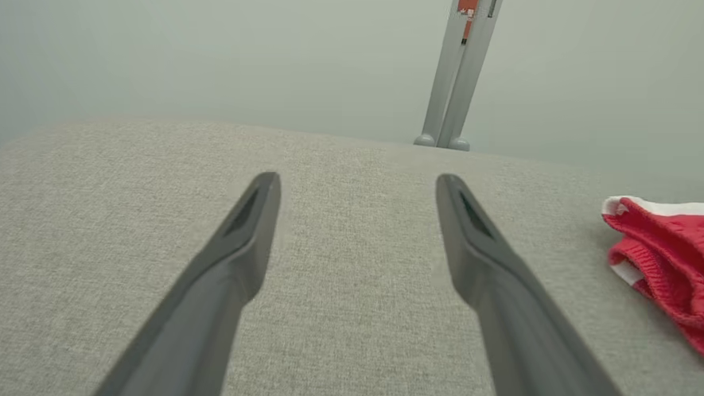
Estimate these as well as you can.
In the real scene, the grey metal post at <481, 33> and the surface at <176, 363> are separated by 69.9 cm, point to point.
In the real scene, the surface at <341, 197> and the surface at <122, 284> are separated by 16.3 cm, point to point.
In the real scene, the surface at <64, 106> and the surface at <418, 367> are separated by 82.5 cm, point to point.
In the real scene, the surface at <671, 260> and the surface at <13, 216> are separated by 44.0 cm, point to point.
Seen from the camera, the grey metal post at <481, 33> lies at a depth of 63.9 cm.
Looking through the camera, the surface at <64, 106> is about 71.6 cm away.
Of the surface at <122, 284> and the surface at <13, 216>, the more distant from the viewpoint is the surface at <13, 216>.
